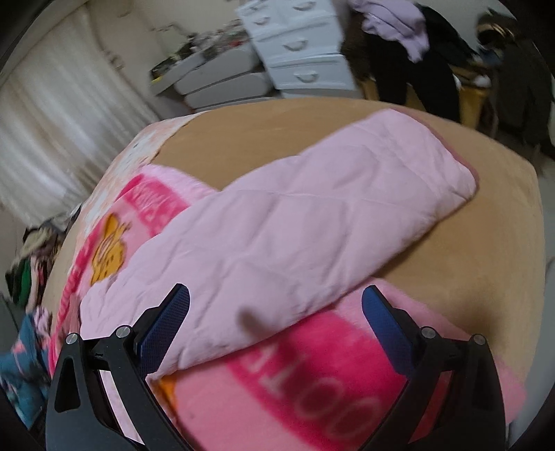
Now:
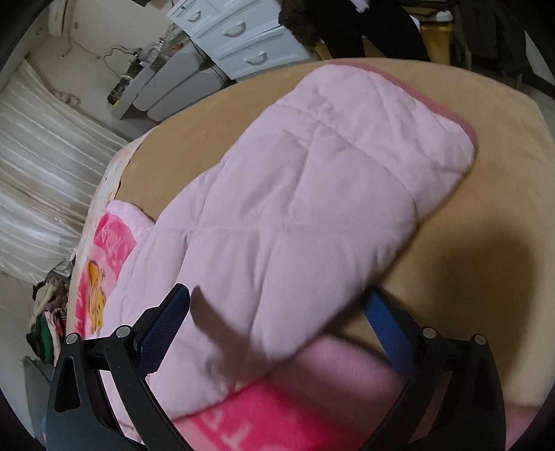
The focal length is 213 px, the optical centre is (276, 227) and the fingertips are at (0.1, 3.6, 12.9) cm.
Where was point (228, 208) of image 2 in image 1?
[321, 184]
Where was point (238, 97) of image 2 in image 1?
[310, 110]
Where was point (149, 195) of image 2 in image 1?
[203, 166]
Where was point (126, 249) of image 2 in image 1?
[173, 206]
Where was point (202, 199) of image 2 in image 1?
[292, 174]
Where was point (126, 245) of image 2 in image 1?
[173, 202]
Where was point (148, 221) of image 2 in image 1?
[207, 186]
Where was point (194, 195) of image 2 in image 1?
[283, 170]
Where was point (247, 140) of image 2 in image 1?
[331, 145]
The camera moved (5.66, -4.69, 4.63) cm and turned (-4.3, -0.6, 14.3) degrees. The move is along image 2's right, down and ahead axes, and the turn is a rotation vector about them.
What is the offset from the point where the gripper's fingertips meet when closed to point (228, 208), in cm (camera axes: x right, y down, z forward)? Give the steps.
In image 1: (321, 184)
Lens distortion: small
With the camera's turn undone = (321, 184) rotated by (4.3, 0.6, -14.3) degrees = (310, 157)
Shift in x = 310 - 228 = 82 px
Pixels from centre = 310 - 276 = 34 px
Depth = (focal length × move right - pixels from centre × move ahead) / shift = (213 × 5.66 - 34 × 4.63) / 82 = (1205.58 - 157.42) / 82 = 1048.16 / 82 = 12.8 cm
Right of the camera = (x - centre x) × depth / focal length = (228 - 276) × 12.8 / 213 = -2.9 cm
Down from the camera = (y - centre y) × depth / focal length = (208 - 227) × 12.8 / 213 = -1.1 cm
From the fingertips = (right, down, depth) - fingertips = (-2.9, -1.1, 12.8) - (0.1, 3.6, 12.9) = (-3.0, -4.7, -0.1) cm
Is that point where the fingertips would close? no
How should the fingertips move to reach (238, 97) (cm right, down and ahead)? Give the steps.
In image 1: (310, 110)
Lens distortion: too large to triangulate
Estimated depth ≈ 23.9 cm
Right of the camera ≈ -4.9 cm
Down from the camera ≈ -17.1 cm
From the fingertips = (right, down, depth) - fingertips = (-4.9, -17.1, 23.9) - (0.1, 3.6, 12.9) = (-5.0, -20.7, 11.0) cm
Is that point where the fingertips would close? no
